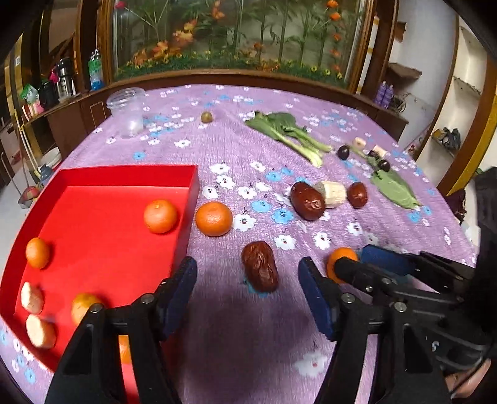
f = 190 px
Find the depth of the orange seen at 213,216. Give it in mm. Number only.
164

Next: overall length of the dark date seen at 257,257. Give it in mm. Number only.
42

need width of the dark date seen at 257,257
Give it in mm. Number only.
25

Quick one: depth of the dark date seen at 257,257 in mm? Number only.
144

Not the length, the width: how wide is the orange seen at 213,216 in mm? Number only.
33

I'd like to know the distance between the orange seen at 213,216 and the dark date seen at 257,257. Give it in mm. Number only.
53

